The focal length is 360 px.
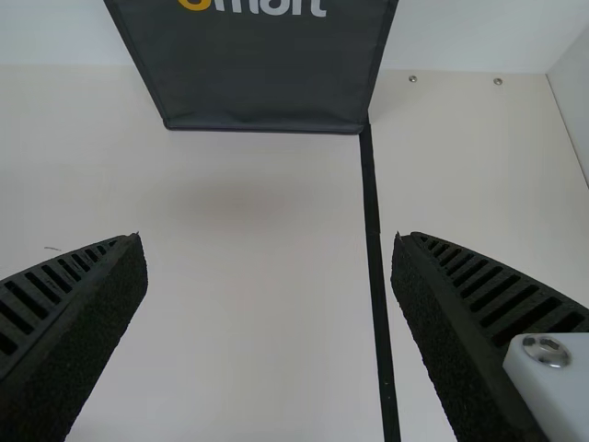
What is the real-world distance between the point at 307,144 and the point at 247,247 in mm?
180

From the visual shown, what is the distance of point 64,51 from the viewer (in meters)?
0.560

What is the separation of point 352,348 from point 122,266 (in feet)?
1.181

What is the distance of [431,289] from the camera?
0.282 ft

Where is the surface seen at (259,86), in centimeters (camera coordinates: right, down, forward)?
(-4.6, -17.2, 46.2)

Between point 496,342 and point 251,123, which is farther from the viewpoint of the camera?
point 251,123

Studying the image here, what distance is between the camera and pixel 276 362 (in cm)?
40.4

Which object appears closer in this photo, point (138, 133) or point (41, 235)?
point (41, 235)

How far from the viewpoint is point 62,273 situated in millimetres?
87

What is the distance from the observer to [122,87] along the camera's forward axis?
1.852ft

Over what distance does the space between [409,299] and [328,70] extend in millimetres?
396

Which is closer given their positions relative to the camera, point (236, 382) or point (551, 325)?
point (551, 325)

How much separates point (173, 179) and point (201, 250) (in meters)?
0.115

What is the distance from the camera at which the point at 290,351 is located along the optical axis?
1.344 ft

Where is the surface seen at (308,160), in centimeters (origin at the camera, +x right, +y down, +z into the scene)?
(1.9, -8.6, 51.8)

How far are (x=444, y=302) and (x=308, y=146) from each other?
465 millimetres

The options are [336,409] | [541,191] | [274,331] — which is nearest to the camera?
[336,409]

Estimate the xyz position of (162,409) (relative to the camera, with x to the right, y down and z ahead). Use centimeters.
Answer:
(-14.1, 20.1, 38.1)

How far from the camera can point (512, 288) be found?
81 mm

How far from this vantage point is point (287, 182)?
50.2 cm

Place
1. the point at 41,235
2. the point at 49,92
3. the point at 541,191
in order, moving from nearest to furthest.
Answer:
the point at 41,235
the point at 541,191
the point at 49,92

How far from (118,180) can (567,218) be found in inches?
24.47

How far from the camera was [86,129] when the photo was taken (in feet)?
1.738
